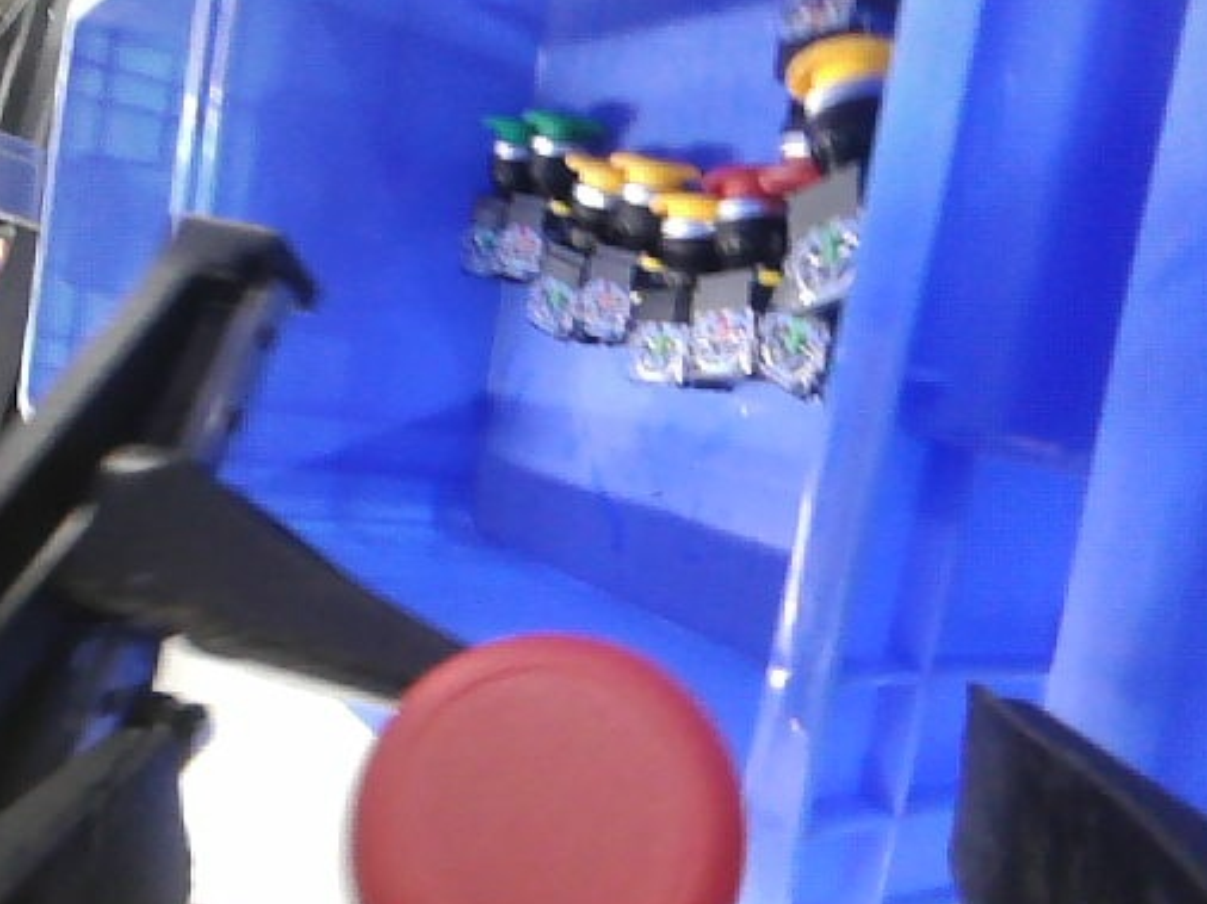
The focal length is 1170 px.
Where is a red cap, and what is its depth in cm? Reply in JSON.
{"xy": [549, 831], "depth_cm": 10.4}
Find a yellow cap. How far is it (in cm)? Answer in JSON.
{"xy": [843, 56], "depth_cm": 34.6}
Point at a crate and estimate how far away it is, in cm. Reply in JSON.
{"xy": [836, 561], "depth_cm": 19.4}
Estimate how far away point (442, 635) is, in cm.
14.8
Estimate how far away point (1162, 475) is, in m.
0.151
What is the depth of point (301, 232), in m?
0.559
